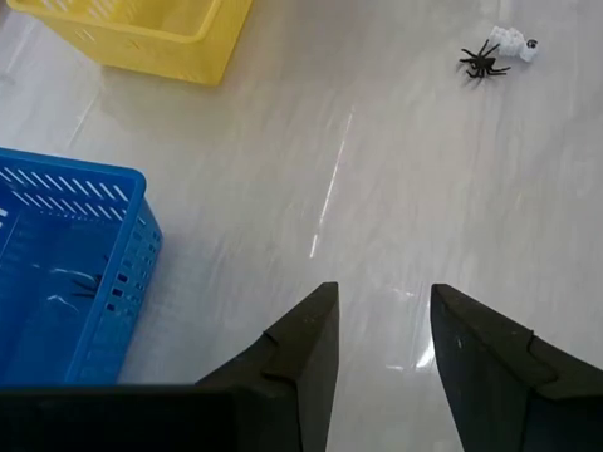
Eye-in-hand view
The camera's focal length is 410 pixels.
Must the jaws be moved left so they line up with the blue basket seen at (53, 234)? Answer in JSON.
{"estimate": true}
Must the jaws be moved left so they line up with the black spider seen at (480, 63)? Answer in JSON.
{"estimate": false}
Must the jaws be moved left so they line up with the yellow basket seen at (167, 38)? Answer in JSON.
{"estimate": true}
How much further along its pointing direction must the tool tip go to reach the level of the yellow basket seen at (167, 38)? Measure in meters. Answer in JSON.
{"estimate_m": 0.141}
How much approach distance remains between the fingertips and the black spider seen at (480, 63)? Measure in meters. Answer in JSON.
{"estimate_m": 0.205}
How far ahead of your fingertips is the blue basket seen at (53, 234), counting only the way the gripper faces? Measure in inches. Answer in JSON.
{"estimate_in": 4.9}
